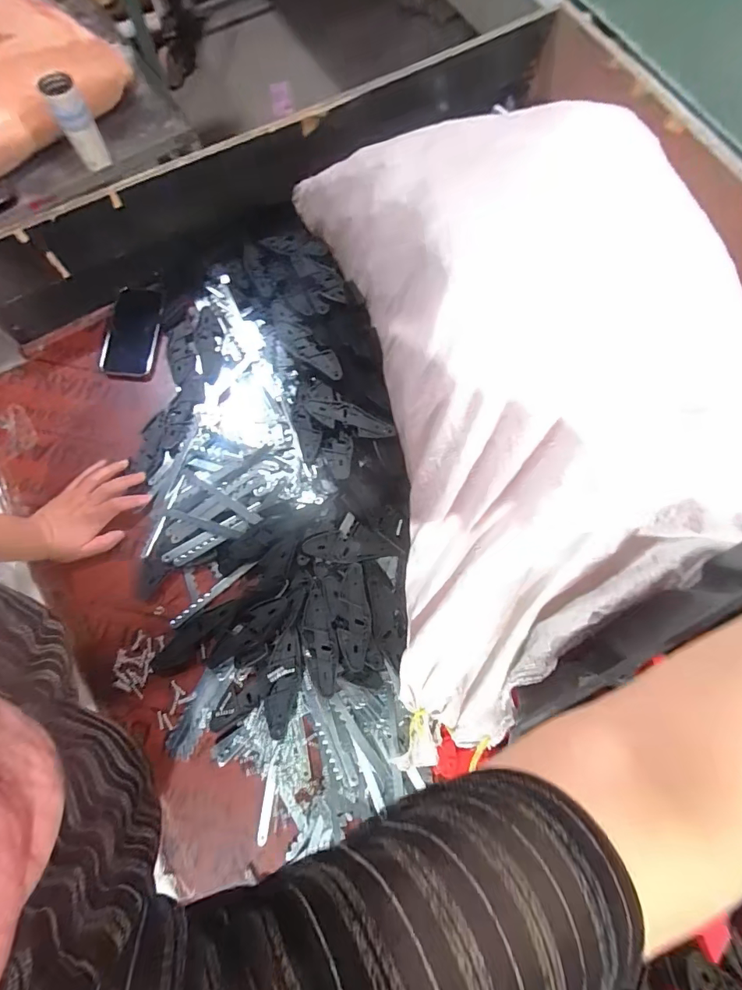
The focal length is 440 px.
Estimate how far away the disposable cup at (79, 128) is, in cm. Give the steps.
Endpoints: (49, 73), (102, 170)
Real size ≈ 27.5 cm
Size in pixels = √((102 - 49)² + (170 - 73)²) = 111 px
Distance from the camera = focal length · real size / size in pixels = 440 · 27.5 / 111 = 109.0 cm
